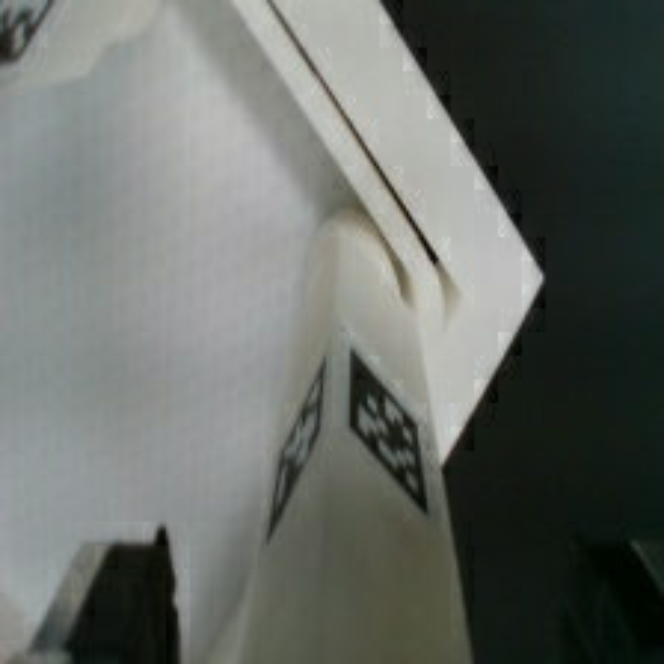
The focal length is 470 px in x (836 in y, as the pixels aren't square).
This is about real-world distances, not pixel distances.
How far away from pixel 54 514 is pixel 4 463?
22 mm

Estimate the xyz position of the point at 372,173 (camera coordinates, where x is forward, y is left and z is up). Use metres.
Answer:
(0.149, -0.011, 0.027)

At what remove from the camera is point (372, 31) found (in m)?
0.14

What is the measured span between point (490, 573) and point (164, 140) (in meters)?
0.17

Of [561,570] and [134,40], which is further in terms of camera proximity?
[561,570]

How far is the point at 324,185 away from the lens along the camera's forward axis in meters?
0.18

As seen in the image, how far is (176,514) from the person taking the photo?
0.650 ft

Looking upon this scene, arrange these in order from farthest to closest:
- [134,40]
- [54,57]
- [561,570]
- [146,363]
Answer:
1. [561,570]
2. [146,363]
3. [134,40]
4. [54,57]

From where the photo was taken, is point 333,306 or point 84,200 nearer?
point 333,306

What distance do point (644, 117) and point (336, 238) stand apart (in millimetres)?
125

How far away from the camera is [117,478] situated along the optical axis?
0.19m

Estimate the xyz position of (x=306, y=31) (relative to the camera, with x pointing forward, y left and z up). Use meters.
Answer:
(0.140, 0.009, 0.050)

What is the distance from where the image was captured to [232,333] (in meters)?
0.18

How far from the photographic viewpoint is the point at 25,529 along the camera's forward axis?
0.641ft

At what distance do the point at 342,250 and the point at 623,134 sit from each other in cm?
12.0

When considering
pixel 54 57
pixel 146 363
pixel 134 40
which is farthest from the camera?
pixel 146 363

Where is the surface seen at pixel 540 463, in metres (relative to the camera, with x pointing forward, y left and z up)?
(0.205, -0.089, -0.034)

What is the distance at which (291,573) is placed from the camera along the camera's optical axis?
0.08 meters

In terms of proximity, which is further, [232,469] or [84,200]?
[232,469]

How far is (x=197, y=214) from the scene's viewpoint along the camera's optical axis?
17.5 cm

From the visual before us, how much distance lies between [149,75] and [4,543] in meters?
0.13

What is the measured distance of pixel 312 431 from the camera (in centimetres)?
9.7

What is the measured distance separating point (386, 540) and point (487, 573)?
15.3 cm
